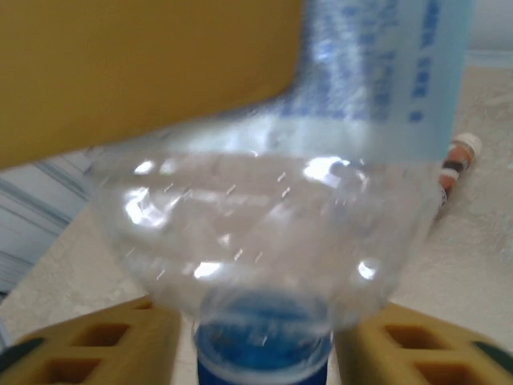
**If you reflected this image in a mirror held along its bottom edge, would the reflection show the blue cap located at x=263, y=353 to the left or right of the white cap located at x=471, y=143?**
left

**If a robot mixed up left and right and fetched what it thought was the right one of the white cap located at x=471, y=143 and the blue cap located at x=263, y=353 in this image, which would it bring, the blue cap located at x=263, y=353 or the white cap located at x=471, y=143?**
the blue cap

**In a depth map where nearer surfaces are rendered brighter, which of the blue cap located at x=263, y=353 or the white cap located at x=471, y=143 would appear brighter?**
the blue cap

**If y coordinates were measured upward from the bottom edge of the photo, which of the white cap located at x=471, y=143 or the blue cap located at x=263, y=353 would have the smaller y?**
the blue cap

